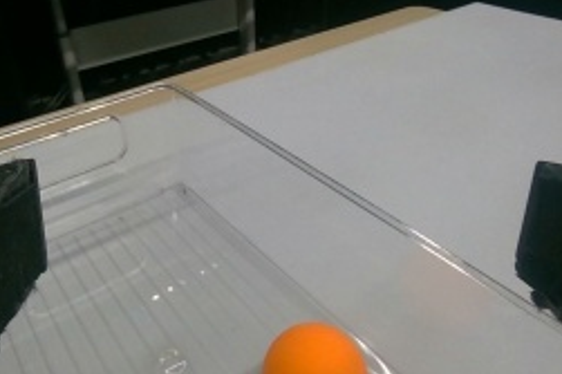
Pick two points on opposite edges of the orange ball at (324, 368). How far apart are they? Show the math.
True size ≈ 3.9 cm
Opposite edges: (263, 368), (366, 368)
Size in the image = 366 − 263 = 103 px
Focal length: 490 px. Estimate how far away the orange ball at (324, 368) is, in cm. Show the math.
Distance = focal length × true size ÷ size in the image = 490 × 3.9 ÷ 103 = 18.6 cm
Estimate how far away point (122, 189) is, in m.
0.35
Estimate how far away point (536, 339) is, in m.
0.23
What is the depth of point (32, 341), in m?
0.24
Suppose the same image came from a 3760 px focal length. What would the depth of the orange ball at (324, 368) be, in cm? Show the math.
Distance = focal length × true size ÷ size in the image = 3760 × 3.9 ÷ 103 = 142.4 cm
